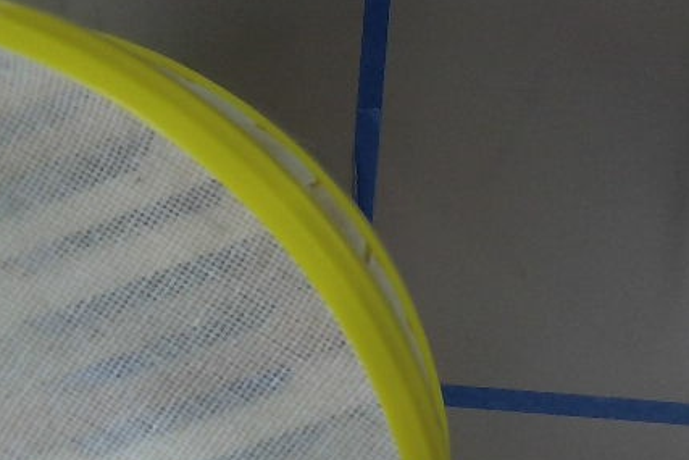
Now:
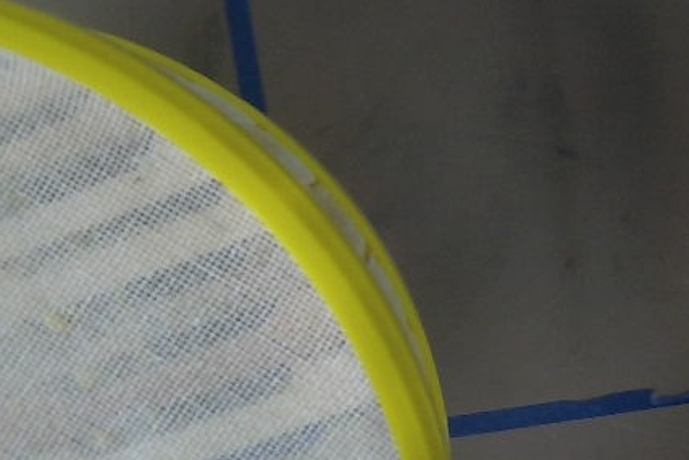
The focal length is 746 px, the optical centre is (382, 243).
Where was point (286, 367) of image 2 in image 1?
moved
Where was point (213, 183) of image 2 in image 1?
moved
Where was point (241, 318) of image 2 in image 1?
moved
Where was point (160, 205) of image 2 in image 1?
moved
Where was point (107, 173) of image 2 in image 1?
moved
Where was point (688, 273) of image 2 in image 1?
hidden
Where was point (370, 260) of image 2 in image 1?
moved
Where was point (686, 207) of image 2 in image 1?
hidden
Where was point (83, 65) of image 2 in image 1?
moved
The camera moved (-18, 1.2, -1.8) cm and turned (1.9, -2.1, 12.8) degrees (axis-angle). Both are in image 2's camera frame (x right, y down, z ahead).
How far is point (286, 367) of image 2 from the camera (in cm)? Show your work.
Same point in image 1: it moved, so can't triangulate
Depth by eye ≈ 15.5 cm
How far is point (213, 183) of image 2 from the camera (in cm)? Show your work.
Same point in image 1: it moved, so can't triangulate
Depth by eye ≈ 14.9 cm
